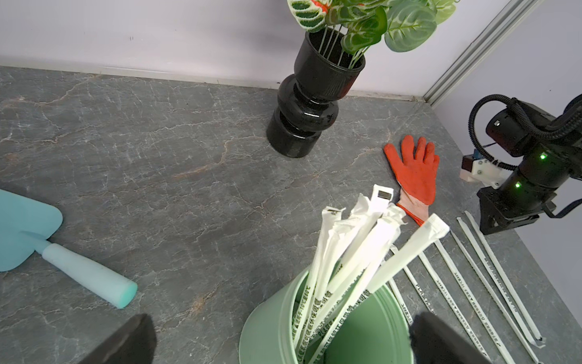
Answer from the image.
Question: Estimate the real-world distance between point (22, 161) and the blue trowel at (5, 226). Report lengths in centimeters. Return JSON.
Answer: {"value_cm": 8.6}

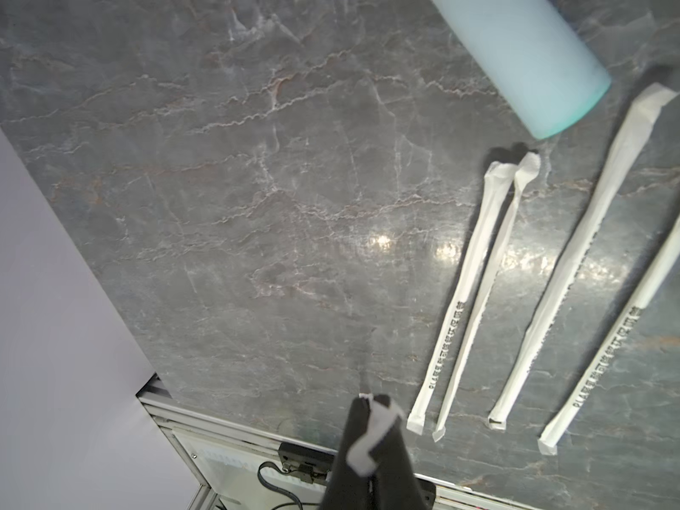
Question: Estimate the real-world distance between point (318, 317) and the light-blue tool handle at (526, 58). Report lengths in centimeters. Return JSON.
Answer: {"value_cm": 19.3}

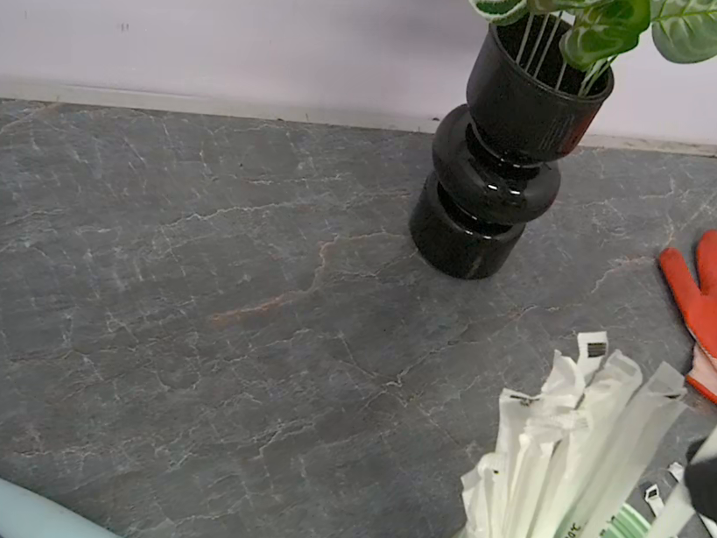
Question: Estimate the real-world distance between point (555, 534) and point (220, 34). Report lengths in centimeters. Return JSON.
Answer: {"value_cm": 45.8}

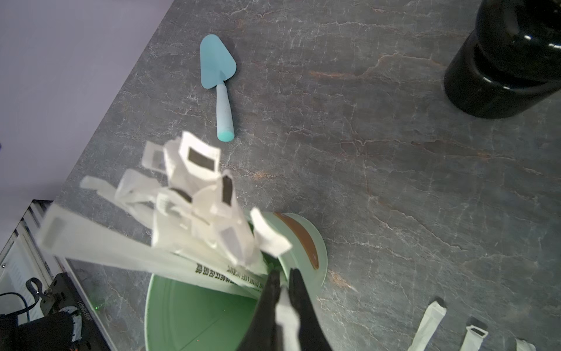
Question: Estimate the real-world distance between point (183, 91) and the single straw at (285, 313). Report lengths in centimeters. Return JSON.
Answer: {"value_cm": 41.6}

